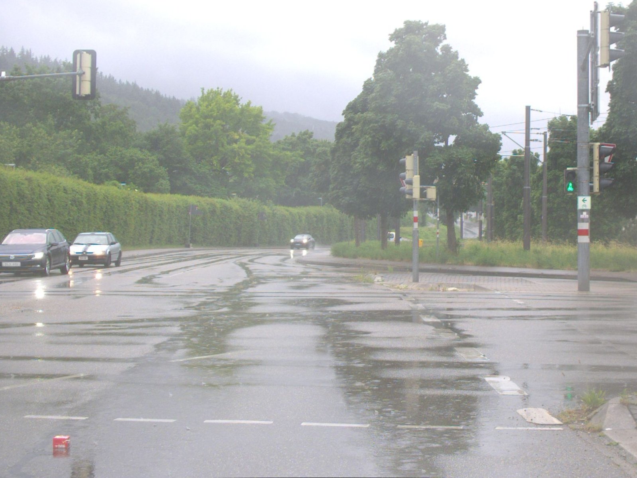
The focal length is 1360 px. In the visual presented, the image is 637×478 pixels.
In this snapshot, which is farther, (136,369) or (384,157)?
(384,157)

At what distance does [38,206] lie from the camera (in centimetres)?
6252

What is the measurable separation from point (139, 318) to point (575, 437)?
491 inches

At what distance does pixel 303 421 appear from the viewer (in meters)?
10.4

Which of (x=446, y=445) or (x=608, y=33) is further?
(x=608, y=33)

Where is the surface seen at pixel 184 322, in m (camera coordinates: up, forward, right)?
(-1.25, 20.61, -2.02)

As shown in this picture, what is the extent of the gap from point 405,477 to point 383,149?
148 feet

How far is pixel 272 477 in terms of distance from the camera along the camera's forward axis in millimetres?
8114

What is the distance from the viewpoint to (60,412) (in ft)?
34.9

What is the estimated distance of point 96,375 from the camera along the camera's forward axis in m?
13.3

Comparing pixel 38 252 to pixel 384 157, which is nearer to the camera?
pixel 38 252

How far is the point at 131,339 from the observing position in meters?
17.3

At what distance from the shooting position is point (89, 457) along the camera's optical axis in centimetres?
887

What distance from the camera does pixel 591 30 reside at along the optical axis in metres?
31.5

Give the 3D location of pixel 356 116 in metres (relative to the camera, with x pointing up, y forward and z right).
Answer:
(5.76, 64.46, 1.81)

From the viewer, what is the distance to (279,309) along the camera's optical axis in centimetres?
2372

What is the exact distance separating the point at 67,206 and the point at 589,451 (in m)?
61.9

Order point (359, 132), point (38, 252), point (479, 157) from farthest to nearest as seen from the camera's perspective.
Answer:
point (359, 132), point (479, 157), point (38, 252)

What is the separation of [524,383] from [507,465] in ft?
14.9

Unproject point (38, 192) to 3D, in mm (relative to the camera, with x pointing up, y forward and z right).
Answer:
(2085, 62399, -12819)

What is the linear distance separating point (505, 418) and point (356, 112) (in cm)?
5535

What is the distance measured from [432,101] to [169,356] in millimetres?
38511

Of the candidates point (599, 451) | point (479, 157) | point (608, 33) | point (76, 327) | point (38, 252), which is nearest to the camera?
point (599, 451)
